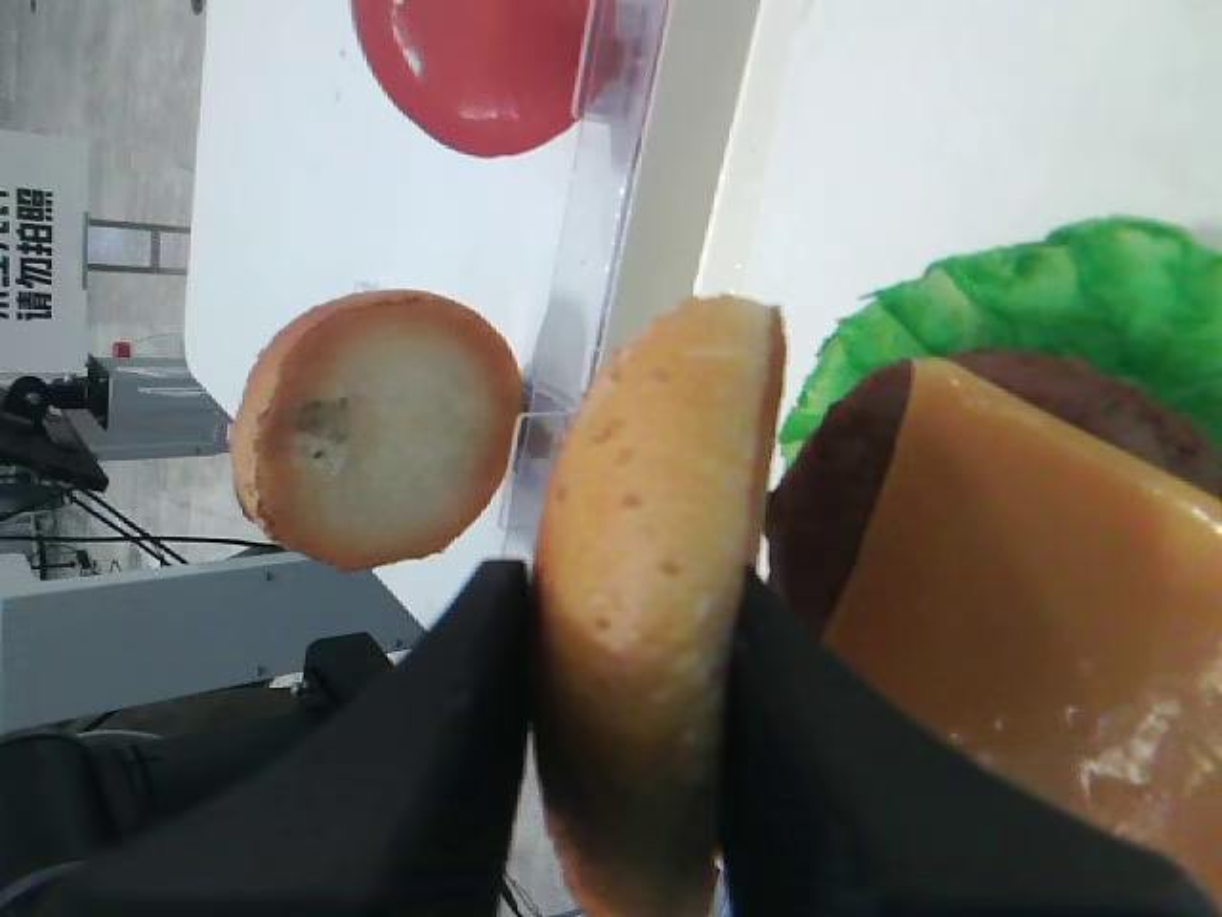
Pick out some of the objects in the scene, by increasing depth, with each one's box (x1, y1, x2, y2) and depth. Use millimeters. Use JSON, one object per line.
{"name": "orange cheese slice", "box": [825, 359, 1222, 896], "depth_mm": 148}
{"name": "green lettuce leaf", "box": [779, 218, 1222, 462], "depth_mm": 163}
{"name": "brown burger patty", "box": [766, 350, 1222, 629], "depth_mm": 185}
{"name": "clear plastic tray", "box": [500, 0, 668, 556], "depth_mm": 260}
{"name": "red tomato slice", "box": [353, 0, 592, 157], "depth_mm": 266}

